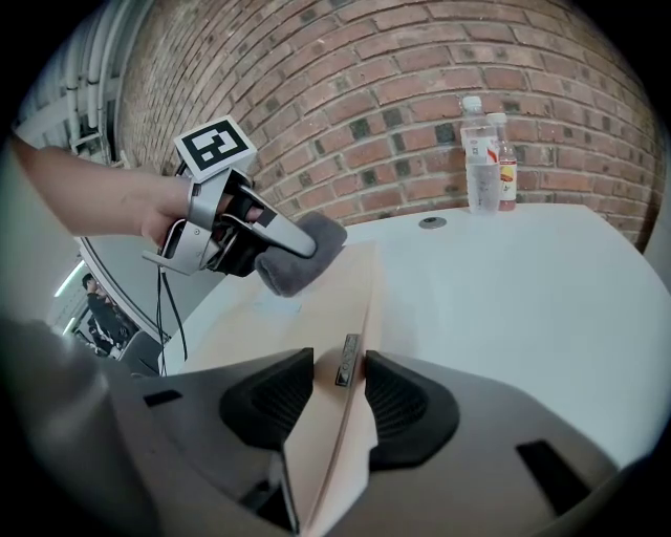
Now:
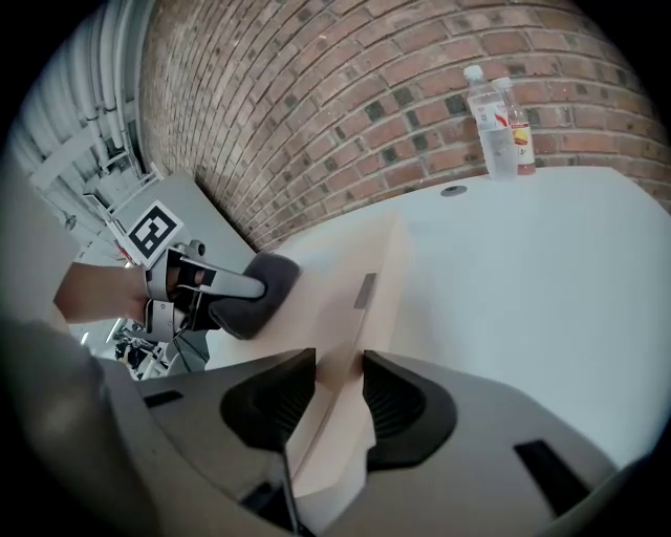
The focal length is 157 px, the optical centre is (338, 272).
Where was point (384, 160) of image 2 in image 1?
[362, 182]
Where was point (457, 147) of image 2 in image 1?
[440, 177]
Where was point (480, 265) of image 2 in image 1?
[465, 316]
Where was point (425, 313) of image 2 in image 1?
hidden
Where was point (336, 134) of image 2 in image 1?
[314, 148]
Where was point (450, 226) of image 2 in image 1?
[430, 264]
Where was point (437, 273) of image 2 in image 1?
[418, 322]
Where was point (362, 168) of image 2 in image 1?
[338, 187]
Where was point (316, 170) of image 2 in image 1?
[288, 183]
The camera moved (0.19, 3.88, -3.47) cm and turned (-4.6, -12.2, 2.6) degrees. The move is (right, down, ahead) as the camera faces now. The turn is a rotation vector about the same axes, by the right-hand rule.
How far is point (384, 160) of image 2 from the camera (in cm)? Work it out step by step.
Same point in image 1: (362, 182)
Lens distortion: too large to triangulate
Depth by eye ≈ 37.1 cm
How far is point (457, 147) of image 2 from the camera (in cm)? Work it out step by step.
Same point in image 1: (440, 177)
Lens distortion: too large to triangulate
Depth by eye ≈ 26.0 cm
